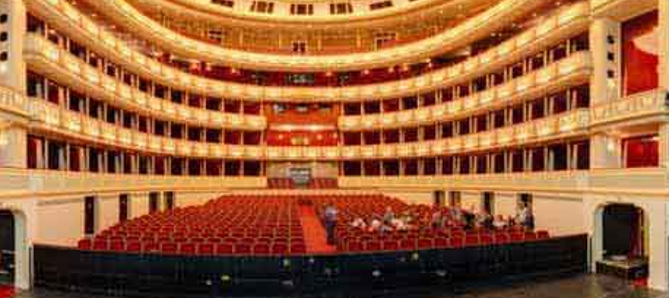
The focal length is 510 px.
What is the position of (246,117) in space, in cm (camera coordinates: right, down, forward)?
(-554, -197, 3198)

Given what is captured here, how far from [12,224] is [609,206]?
1764cm

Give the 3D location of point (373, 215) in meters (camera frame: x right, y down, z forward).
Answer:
(1.31, 2.26, 17.65)

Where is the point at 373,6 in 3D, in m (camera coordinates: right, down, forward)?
(2.42, -8.98, 32.35)

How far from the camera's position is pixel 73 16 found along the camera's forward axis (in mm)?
17857

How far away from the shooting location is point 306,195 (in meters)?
30.6

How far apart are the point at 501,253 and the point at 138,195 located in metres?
17.0

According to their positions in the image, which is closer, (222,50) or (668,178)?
(668,178)

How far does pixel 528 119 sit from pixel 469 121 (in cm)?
476

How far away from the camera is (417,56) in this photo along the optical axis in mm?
29991

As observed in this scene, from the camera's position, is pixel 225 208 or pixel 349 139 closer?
pixel 225 208

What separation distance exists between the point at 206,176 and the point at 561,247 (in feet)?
70.0

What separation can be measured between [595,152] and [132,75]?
21.0 metres

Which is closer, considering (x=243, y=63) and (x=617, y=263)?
(x=617, y=263)

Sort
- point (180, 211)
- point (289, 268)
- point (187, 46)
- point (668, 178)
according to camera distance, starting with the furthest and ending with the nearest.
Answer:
point (187, 46) → point (180, 211) → point (668, 178) → point (289, 268)

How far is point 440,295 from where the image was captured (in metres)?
11.8

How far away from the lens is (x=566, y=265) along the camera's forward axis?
14.6 meters

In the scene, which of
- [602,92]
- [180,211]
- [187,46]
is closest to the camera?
[602,92]

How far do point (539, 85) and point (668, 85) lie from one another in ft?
23.2

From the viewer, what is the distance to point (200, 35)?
31974 millimetres

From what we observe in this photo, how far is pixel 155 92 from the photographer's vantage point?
93.1 ft

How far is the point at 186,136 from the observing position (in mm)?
29537

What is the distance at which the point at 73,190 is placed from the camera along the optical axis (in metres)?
17.2
